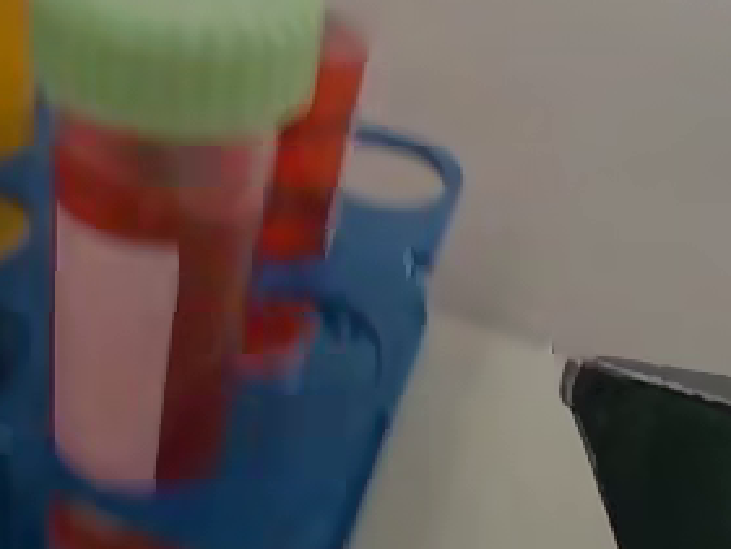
- What's the camera depth reading for point x=133, y=42?
(a) 34 mm
(b) 50 mm
(c) 74 mm
(d) 109 mm
- (d) 109 mm
- What depth would a depth sensor at the camera report for point x=667, y=498?
(a) 91 mm
(b) 167 mm
- (a) 91 mm
- How far is point x=362, y=261 located from point x=89, y=139?
(a) 19 mm
(b) 90 mm
(c) 41 mm
(d) 9 mm
- (b) 90 mm
- Let me check the distance from point x=667, y=498 to point x=240, y=196.
(a) 29 mm
(b) 63 mm
- (b) 63 mm
- Identify whichever of point x=66, y=394 and point x=362, y=261 lies farther from the camera.
(a) point x=362, y=261
(b) point x=66, y=394
- (a) point x=362, y=261
- Which has the larger depth value, point x=240, y=196 or point x=214, y=420?
(a) point x=240, y=196
(b) point x=214, y=420
- (b) point x=214, y=420
- Point x=133, y=42 is how far from point x=214, y=420?
(a) 64 mm
(b) 37 mm
- (a) 64 mm
